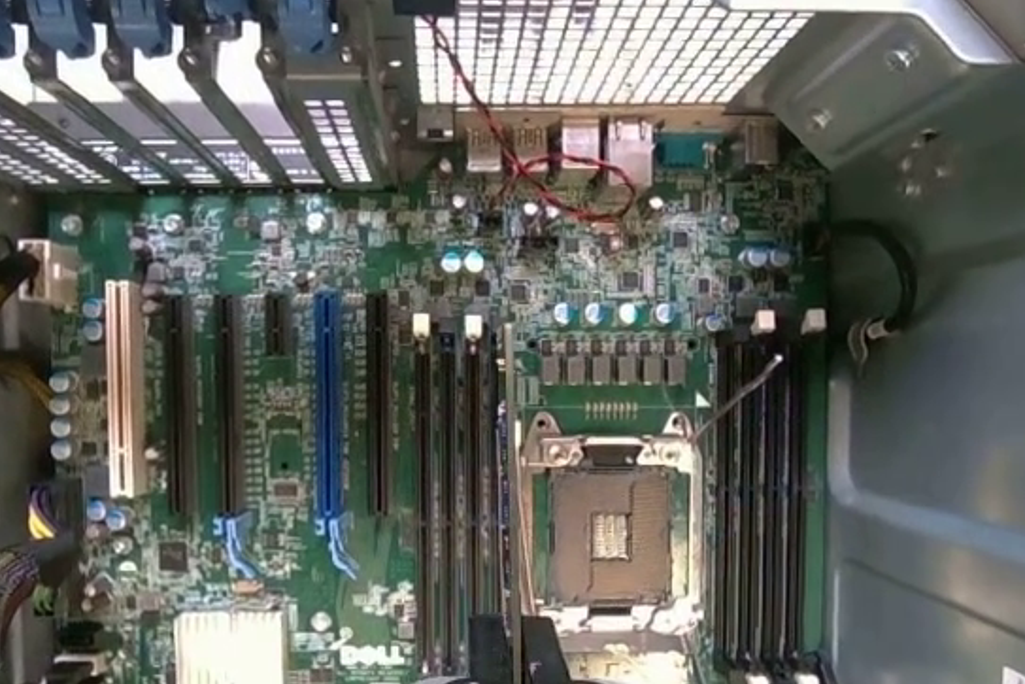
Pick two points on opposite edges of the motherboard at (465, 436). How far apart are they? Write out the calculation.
Actual size: about 31.7 cm
Endpoints: (51, 450), (823, 425)
Size in pixels = sqrt((823 - 51)^2 + (450 - 425)^2) = 772 px
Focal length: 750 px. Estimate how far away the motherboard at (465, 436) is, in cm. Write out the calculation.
Depth = focal length * actual size / size in pixels = 750 * 31.7 / 772 = 30.8 cm
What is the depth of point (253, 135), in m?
0.241
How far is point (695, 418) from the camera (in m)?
0.309
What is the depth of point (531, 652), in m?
0.132
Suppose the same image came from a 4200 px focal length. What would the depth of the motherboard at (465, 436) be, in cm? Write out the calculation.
Depth = focal length * actual size / size in pixels = 4200 * 31.7 / 772 = 172.5 cm
